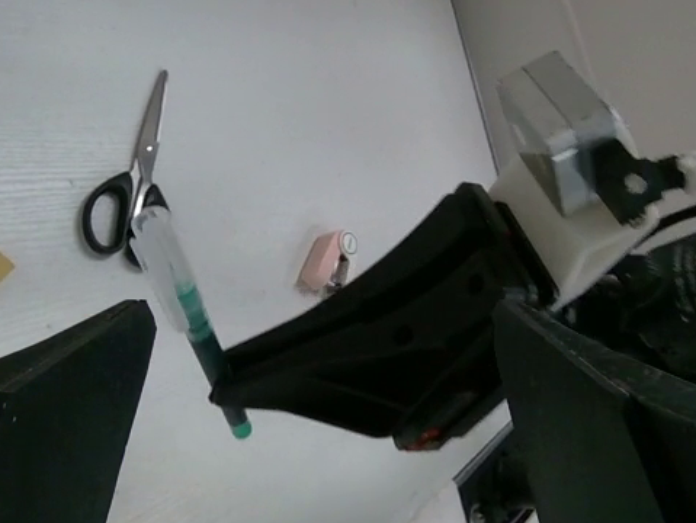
Q1. how far is it pixel x=427, y=510 to pixel x=41, y=474
Measure in cm.
A1. About 54.7cm.

Q2. Camera distance of pixel x=41, y=474 in cm?
A2. About 9.7cm.

Q3. From the viewpoint of this shot, is pixel x=138, y=60 under 20cm away? (Y/N)
A3. N.

Q4. Say the depth of pixel x=34, y=265. Measure in cm.
A4. About 33.8cm.

